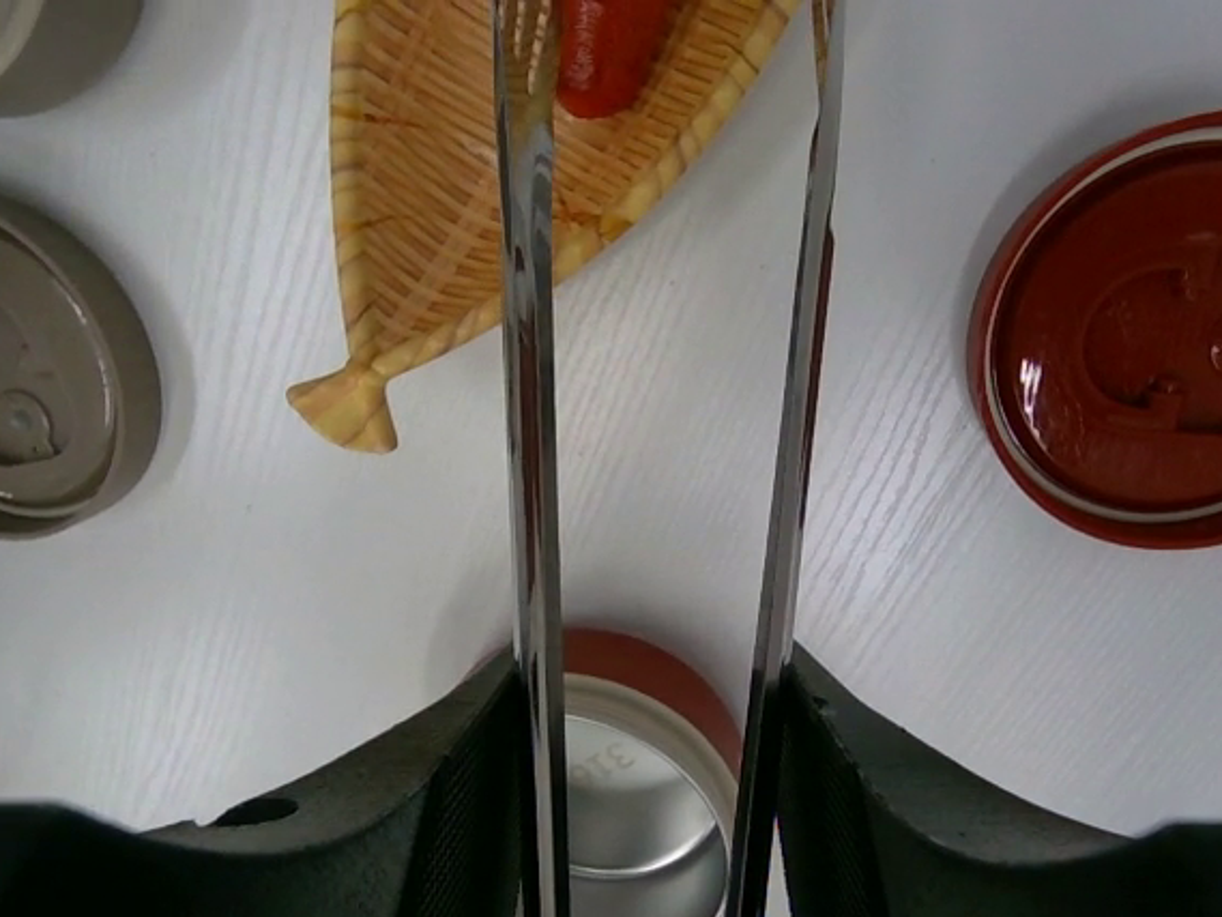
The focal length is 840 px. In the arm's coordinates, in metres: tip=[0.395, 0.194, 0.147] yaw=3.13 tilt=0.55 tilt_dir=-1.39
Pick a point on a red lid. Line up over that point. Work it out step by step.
Red lid: pixel (1167, 316)
Going straight down, the gripper lands at: (703, 455)
Offset right in the picture ≈ 0.129 m
Offset up in the picture ≈ 0.048 m
Picture right, in the arm's axes = (cos(yaw), sin(yaw)) = (cos(3.13), sin(3.13)) = (-1.000, 0.012)
Picture up, in the arm's axes = (-sin(yaw), cos(yaw)) = (-0.012, -1.000)
Move = offset right * picture right + offset up * picture up = 0.129 * (-1.000, 0.012) + 0.048 * (-0.012, -1.000) = (-0.130, -0.046) m
New position = tip + move = (0.395, 0.194) + (-0.130, -0.046) = (0.265, 0.148) m
Length of the move = sqrt((-0.130)^2 + (-0.046)^2) = 0.138 m
Lined up before the move (within 0.02 m)? 0.138 >= 0.02, so no
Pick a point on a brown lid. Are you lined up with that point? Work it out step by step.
Brown lid: pixel (74, 396)
Going straight down, the gripper lands at: (703, 455)
Offset right in the picture ≈ -0.212 m
Offset up in the picture ≈ 0.015 m
Picture right, in the arm's axes = (cos(yaw), sin(yaw)) = (cos(3.13), sin(3.13)) = (-1.000, 0.012)
Picture up, in the arm's axes = (-sin(yaw), cos(yaw)) = (-0.012, -1.000)
Move = offset right * picture right + offset up * picture up = -0.212 * (-1.000, 0.012) + 0.015 * (-0.012, -1.000) = (0.212, -0.018) m
New position = tip + move = (0.395, 0.194) + (0.212, -0.018) = (0.607, 0.176) m
Length of the move = sqrt(0.212^2 + (-0.018)^2) = 0.213 m
Lined up (within 0.02 m)? 0.213 >= 0.02, so no
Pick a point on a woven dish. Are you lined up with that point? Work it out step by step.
Woven dish: pixel (417, 202)
Going straight down, the gripper lands at: (703, 455)
Offset right in the picture ≈ -0.078 m
Offset up in the picture ≈ 0.075 m
Picture right, in the arm's axes = (cos(yaw), sin(yaw)) = (cos(3.13), sin(3.13)) = (-1.000, 0.012)
Picture up, in the arm's axes = (-sin(yaw), cos(yaw)) = (-0.012, -1.000)
Move = offset right * picture right + offset up * picture up = -0.078 * (-1.000, 0.012) + 0.075 * (-0.012, -1.000) = (0.077, -0.076) m
New position = tip + move = (0.395, 0.194) + (0.077, -0.076) = (0.472, 0.118) m
Length of the move = sqrt(0.077^2 + (-0.076)^2) = 0.108 m
Lined up (within 0.02 m)? 0.108 >= 0.02, so no
